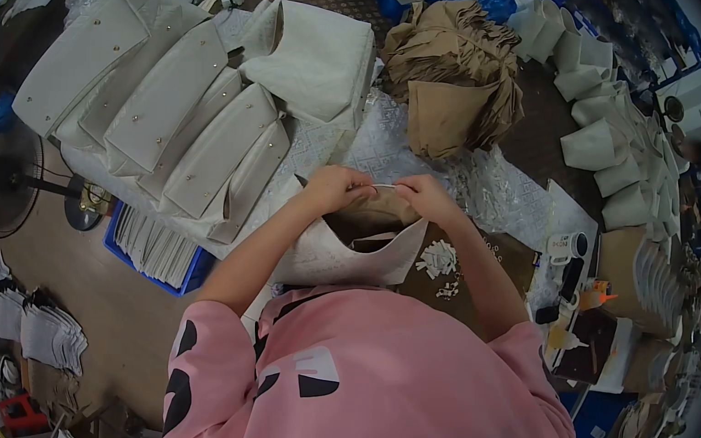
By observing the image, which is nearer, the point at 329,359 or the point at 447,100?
the point at 329,359

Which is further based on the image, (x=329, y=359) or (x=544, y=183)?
(x=544, y=183)

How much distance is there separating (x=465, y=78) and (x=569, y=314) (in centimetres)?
90.3

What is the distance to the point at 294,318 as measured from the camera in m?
0.41

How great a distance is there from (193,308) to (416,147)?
0.57 meters

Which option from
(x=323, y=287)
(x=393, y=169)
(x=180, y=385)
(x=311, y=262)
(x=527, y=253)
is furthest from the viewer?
(x=527, y=253)

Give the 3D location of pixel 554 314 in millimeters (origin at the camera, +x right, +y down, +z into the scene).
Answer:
(713, 320, 743)

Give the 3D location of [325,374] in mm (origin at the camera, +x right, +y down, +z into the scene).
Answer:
(-21, 138, 224)

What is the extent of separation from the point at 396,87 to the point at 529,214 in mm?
583

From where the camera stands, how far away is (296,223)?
0.43m

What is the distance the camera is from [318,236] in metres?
0.45

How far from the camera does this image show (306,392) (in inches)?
8.20

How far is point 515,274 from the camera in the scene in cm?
73.4

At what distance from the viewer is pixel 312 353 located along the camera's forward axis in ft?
0.80

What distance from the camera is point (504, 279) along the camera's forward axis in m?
0.37

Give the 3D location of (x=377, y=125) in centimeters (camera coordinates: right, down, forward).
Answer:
(7.2, -24.6, 71.5)

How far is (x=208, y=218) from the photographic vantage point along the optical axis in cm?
48.9

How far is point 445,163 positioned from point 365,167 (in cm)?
22.0

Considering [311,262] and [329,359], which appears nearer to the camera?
[329,359]

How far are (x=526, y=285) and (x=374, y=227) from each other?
0.57m

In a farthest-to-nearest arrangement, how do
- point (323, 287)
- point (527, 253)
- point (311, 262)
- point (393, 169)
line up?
1. point (527, 253)
2. point (393, 169)
3. point (323, 287)
4. point (311, 262)

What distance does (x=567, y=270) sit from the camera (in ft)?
2.49

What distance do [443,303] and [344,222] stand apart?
0.36 metres
